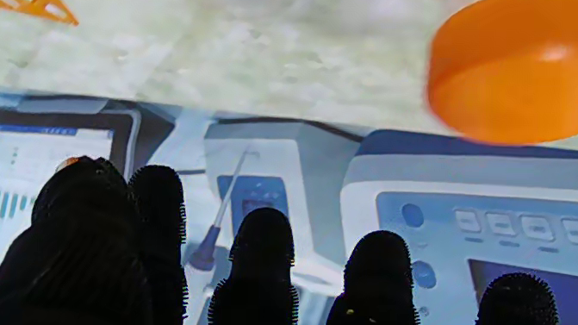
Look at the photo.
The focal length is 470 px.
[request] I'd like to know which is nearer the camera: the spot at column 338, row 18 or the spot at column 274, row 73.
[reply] The spot at column 338, row 18.
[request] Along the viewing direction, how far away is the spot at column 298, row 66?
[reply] 38.8 cm.
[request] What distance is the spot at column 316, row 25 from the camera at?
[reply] 32.4 cm.
